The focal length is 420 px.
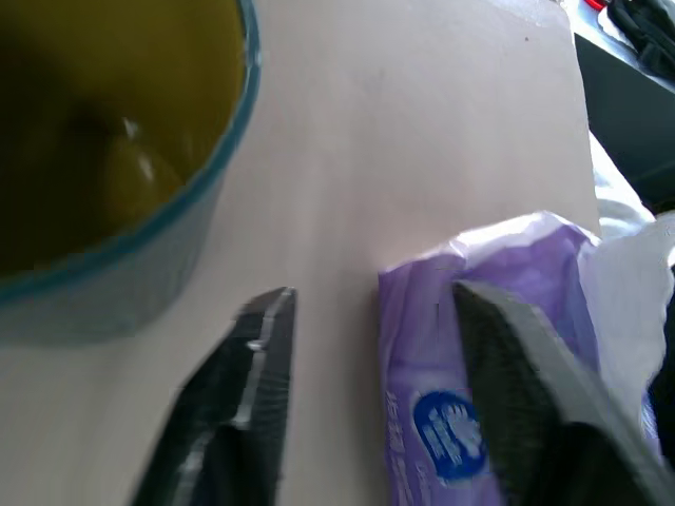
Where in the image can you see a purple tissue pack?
(424, 358)

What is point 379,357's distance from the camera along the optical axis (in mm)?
152

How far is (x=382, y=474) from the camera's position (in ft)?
0.466

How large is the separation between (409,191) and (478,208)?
3.7 cm

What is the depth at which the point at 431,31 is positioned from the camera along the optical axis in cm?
21.8

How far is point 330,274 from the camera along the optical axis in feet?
0.513

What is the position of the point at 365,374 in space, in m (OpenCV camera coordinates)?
(0.012, 0.044, 0.150)

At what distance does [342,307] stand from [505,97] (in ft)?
0.512

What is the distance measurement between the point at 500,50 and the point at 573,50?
0.231 feet

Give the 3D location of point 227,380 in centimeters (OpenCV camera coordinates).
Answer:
(-1.7, 2.0, 6.6)

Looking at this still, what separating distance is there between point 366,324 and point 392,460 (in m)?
0.047

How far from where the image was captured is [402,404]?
133 millimetres

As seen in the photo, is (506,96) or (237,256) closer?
(237,256)

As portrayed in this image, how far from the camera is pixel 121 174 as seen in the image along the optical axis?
0.139 m

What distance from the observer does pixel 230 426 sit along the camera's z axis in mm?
60

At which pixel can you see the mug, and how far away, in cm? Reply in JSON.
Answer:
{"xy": [107, 158], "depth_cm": 13.9}

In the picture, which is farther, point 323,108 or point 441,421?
point 323,108

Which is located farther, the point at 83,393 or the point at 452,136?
the point at 452,136

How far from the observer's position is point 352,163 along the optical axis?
0.569ft
